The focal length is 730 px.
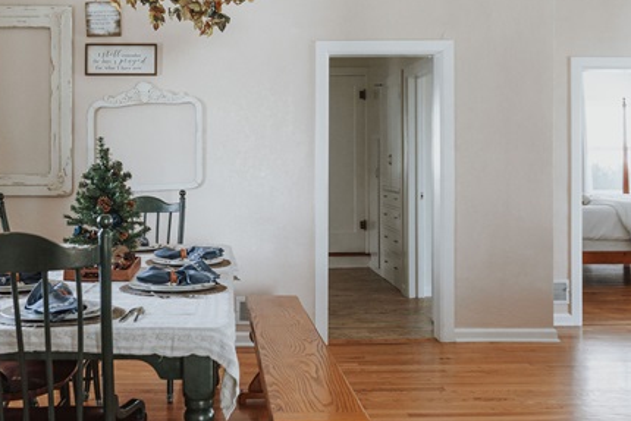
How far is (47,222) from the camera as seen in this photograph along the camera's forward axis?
15.3ft

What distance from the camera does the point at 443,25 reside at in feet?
15.8

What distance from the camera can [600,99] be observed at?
998 centimetres

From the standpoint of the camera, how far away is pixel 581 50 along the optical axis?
5524 millimetres

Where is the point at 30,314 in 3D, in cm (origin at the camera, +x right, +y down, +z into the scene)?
(-77, 28, 196)

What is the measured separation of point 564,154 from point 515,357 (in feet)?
5.57

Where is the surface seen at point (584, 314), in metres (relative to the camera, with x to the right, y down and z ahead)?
(2.08, 0.80, 5.82)

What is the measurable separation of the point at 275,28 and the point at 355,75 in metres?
3.78

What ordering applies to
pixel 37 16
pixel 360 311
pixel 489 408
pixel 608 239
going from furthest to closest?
pixel 608 239
pixel 360 311
pixel 37 16
pixel 489 408

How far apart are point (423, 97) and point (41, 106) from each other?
3.12 meters

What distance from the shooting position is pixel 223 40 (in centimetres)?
470

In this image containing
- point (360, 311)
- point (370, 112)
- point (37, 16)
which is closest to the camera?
point (37, 16)

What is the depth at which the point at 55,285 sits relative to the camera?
2157 mm

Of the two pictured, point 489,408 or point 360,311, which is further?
point 360,311

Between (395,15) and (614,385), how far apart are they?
101 inches

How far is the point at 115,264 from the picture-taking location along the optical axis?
2720mm

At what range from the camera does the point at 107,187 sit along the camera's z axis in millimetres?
2677

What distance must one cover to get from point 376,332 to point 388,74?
3.19m

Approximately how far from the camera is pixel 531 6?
4.86 metres

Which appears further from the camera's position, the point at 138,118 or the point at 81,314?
the point at 138,118

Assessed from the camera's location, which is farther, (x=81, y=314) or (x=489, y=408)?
(x=489, y=408)

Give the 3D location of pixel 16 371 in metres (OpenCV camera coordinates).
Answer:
(-1.02, 0.55, 2.47)

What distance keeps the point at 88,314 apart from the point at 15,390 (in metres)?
0.51
